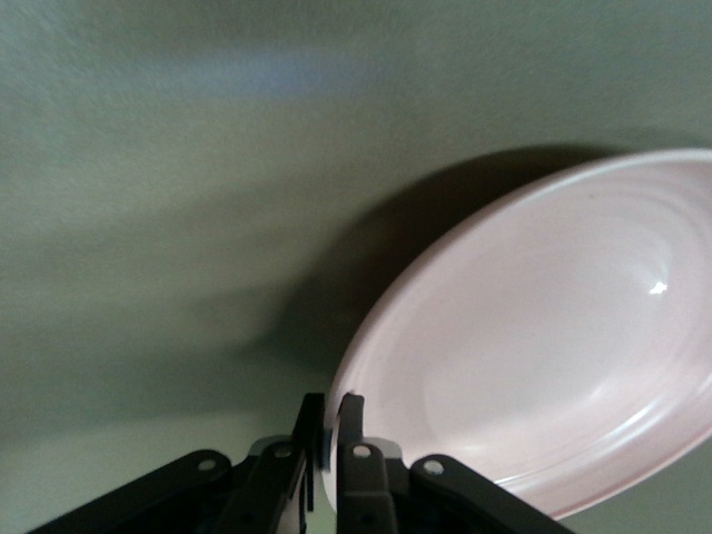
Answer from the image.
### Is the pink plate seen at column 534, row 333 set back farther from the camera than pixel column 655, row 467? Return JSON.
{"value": false}

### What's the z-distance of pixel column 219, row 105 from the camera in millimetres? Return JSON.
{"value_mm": 106}

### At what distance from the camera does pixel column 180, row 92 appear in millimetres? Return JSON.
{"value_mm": 103}

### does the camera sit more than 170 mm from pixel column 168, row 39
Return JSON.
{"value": false}

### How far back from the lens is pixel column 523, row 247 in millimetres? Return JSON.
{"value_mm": 147}

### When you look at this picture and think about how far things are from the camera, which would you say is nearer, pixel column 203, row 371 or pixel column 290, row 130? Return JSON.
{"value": "pixel column 290, row 130"}

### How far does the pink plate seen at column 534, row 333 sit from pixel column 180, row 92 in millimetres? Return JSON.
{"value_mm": 148}

